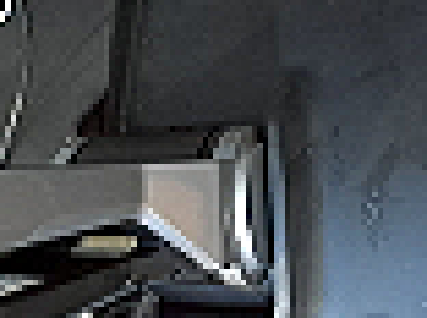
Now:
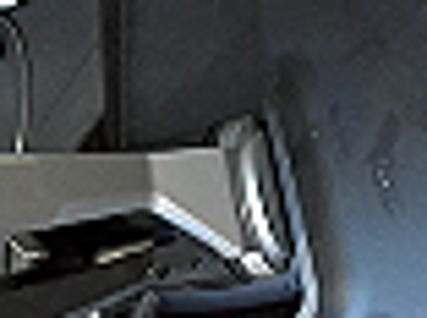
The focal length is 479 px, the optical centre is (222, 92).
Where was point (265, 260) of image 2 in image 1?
[243, 273]
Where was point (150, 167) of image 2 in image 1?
[143, 178]
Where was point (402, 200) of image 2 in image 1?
[387, 234]
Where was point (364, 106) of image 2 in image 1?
[366, 133]
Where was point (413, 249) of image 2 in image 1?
[390, 283]
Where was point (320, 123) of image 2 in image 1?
[320, 142]
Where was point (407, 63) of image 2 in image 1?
[418, 97]
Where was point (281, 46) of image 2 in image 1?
[294, 56]
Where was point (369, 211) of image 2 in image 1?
[353, 238]
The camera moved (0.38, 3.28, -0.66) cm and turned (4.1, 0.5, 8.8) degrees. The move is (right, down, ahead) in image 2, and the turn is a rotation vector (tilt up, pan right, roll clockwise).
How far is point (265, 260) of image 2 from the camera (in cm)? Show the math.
In image 1: (243, 273)
Lens distortion: small
Without the rotation = (243, 273) rotated by (-4.1, -0.5, -8.8) degrees = (270, 308)
Disparity in y = 308 - 260 = 48 px
Pixels from centre = 308 - 92 = 216 px
Depth = (focal length · move down - pixels from centre · move ahead) / disparity = (479 · 3.28 - 216 · (-0.66)) / 48 = (1571.12 - (-142.56)) / 48 = 1713.68 / 48 = 35.7 cm
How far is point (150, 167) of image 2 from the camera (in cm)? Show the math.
In image 1: (143, 178)
Lens distortion: small
Without the rotation = (143, 178) rotated by (-4.1, -0.5, -8.8) degrees = (154, 226)
Disparity in y = 226 - 167 = 59 px
Pixels from centre = 226 - 92 = 134 px
Depth = (focal length · move down - pixels from centre · move ahead) / disparity = (479 · 3.28 - 134 · (-0.66)) / 59 = (1571.12 - (-88.44)) / 59 = 1659.56 / 59 = 28.1 cm
